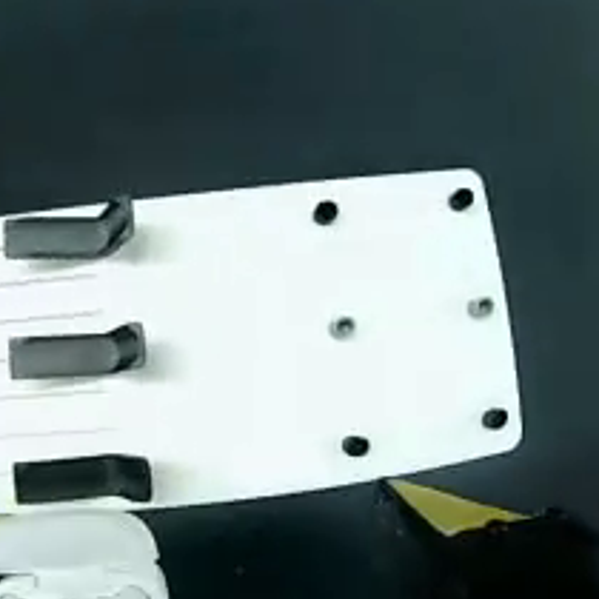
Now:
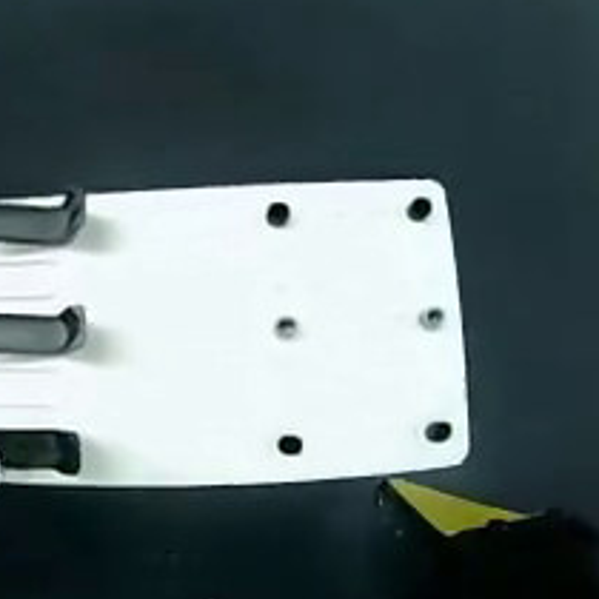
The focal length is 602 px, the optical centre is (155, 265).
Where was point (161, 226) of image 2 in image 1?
[207, 232]
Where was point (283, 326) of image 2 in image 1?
[340, 326]
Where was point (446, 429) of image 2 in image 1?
[502, 415]
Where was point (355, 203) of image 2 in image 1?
[398, 197]
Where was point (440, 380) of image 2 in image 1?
[493, 368]
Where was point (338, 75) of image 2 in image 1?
[368, 66]
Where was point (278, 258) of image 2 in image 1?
[327, 256]
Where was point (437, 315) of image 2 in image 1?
[487, 304]
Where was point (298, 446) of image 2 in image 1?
[364, 446]
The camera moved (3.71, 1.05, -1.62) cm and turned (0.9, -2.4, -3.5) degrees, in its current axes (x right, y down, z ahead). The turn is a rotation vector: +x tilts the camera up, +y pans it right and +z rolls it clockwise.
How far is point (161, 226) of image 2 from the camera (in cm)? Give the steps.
Same point in image 1: (207, 232)
Lens distortion: small
Without the rotation = (207, 232) rotated by (-0.9, 2.4, 3.5) degrees = (234, 245)
Shift in x = 234 - 161 = 73 px
Pixels from centre = 234 - 155 = 79 px
Depth = (focal length × move right - pixels from centre × move ahead) / shift = (602 × 3.71 - 79 × (-1.62)) / 73 = (2233.42 - (-127.98)) / 73 = 2361.4 / 73 = 32.3 cm
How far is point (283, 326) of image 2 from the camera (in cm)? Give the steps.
Same point in image 1: (340, 326)
Lens distortion: too large to triangulate
Estimated depth ≈ 30.2 cm
